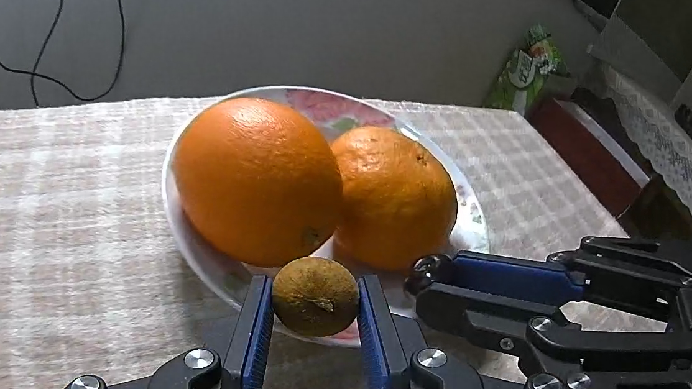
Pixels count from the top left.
The physical width of the brown kiwi located at column 314, row 295 comes out to 26 millimeters.
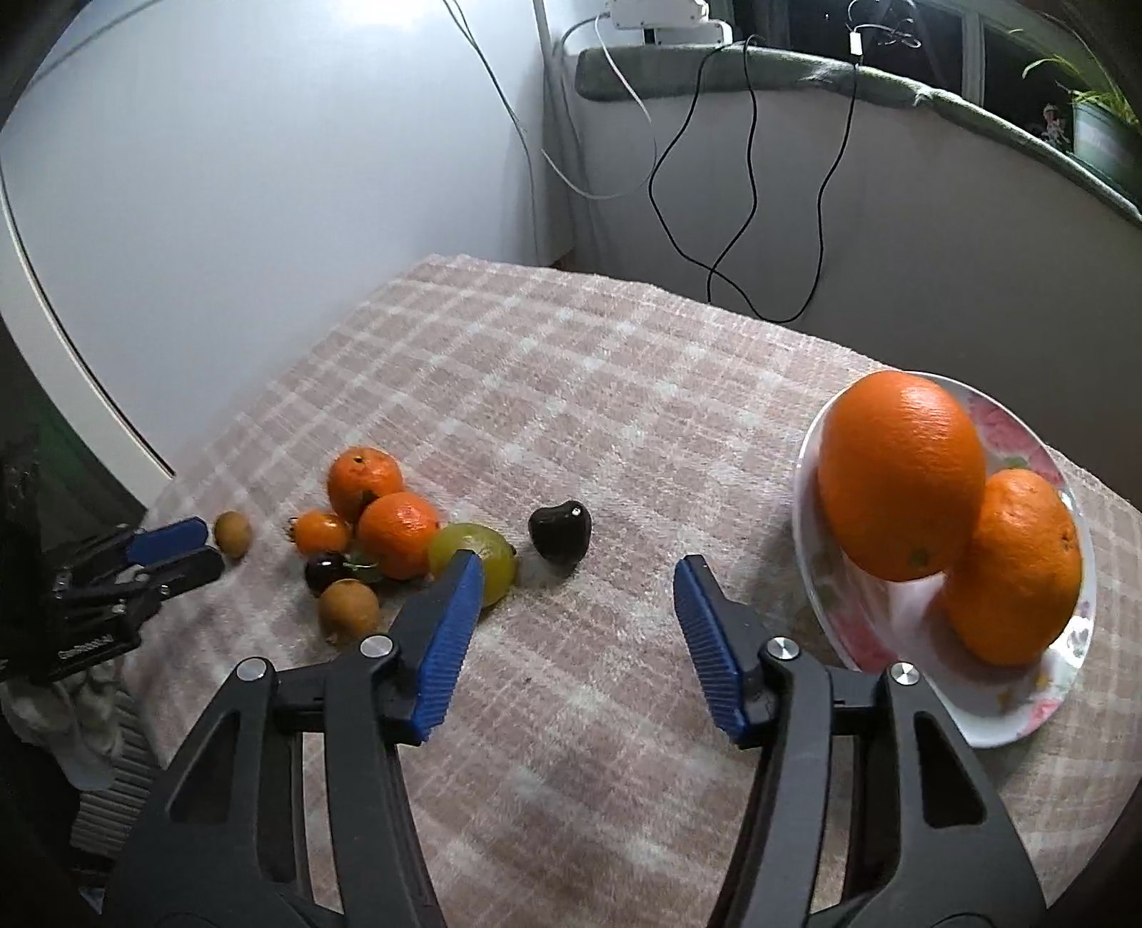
The physical width of the shiny near-black fruit located at column 561, row 530 comes out to 23 millimeters.
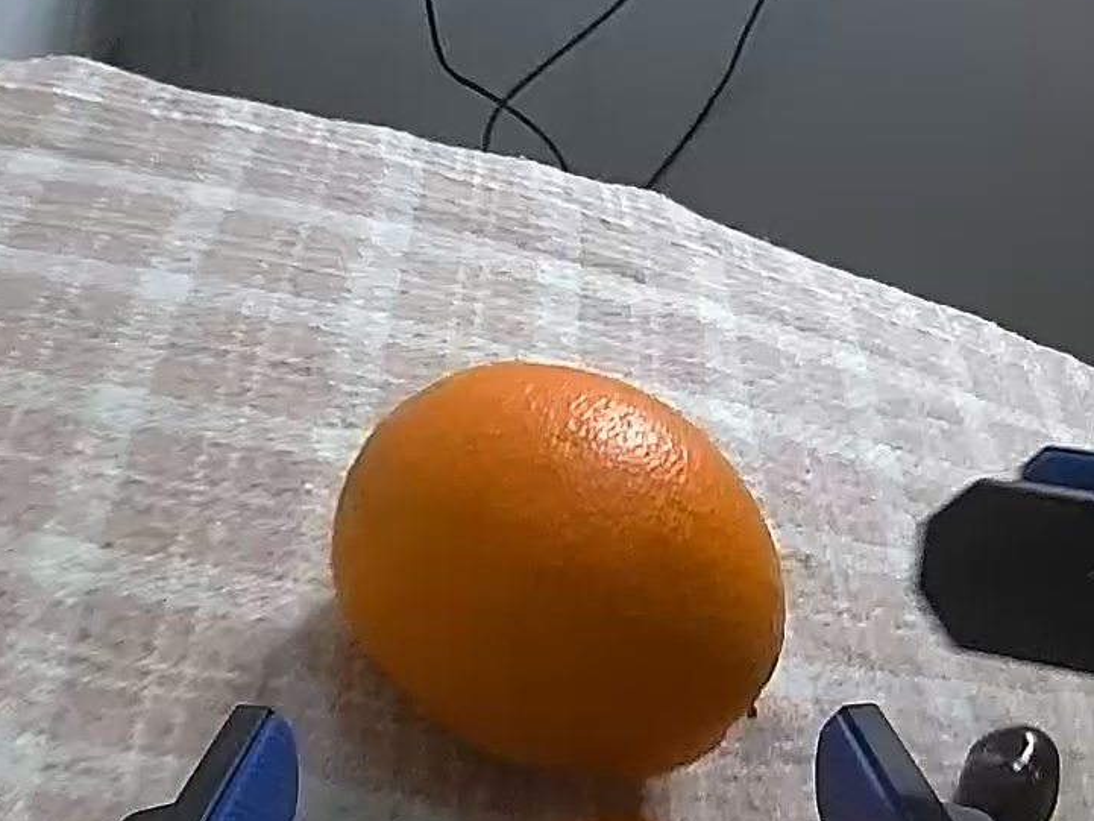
The physical width of the large orange located at column 554, row 559 comes out to 73 millimeters.
